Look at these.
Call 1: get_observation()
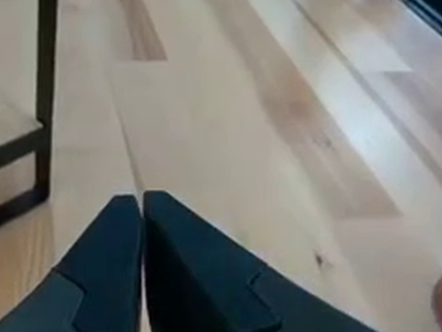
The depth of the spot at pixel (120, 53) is 16.1 inches.
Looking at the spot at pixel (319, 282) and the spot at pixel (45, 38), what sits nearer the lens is the spot at pixel (45, 38).
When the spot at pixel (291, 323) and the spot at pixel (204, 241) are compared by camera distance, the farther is the spot at pixel (204, 241).
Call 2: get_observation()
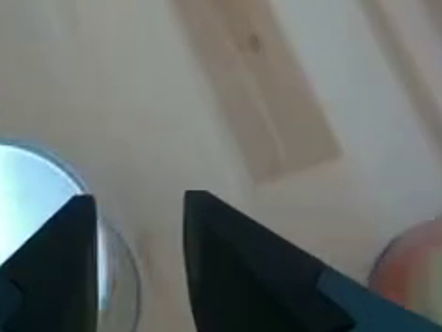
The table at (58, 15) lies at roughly 10.4 inches from the camera.
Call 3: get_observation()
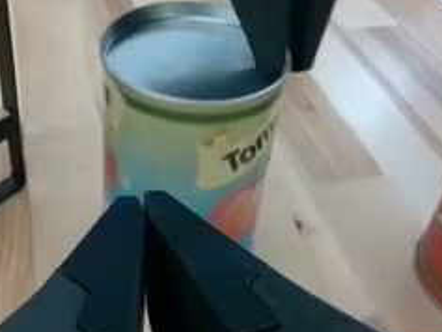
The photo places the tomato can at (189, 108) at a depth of 7.8 inches.
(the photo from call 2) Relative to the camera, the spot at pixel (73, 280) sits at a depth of 2.8 inches.
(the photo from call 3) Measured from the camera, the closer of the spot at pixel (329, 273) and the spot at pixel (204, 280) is the spot at pixel (204, 280).
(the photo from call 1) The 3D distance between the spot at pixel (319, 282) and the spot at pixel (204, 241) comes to 8.4 inches.
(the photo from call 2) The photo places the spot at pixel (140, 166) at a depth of 9.8 inches.
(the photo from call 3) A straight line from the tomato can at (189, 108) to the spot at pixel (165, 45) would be 1.5 inches long.
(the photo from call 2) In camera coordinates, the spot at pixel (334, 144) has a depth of 10.1 inches.
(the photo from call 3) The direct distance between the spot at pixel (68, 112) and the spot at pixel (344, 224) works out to 6.1 inches.
